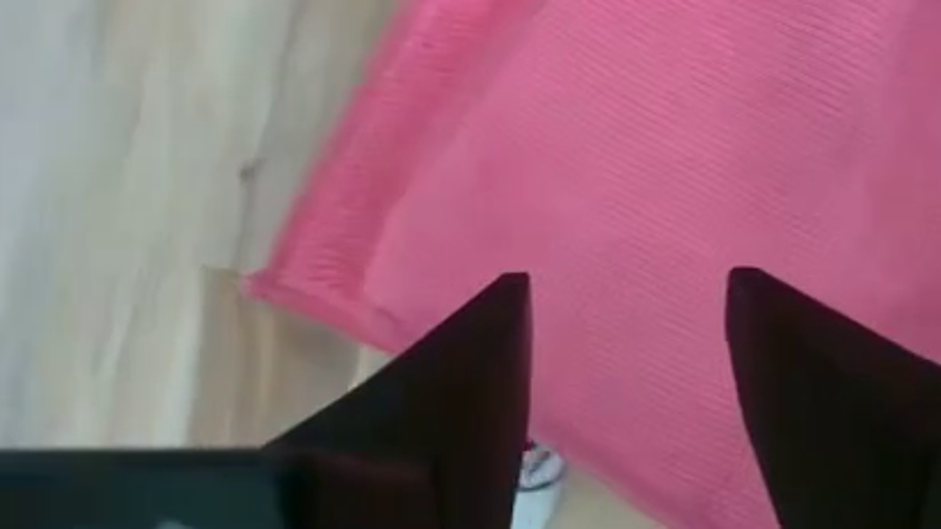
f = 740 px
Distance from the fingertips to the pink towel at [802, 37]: 8.5 cm.
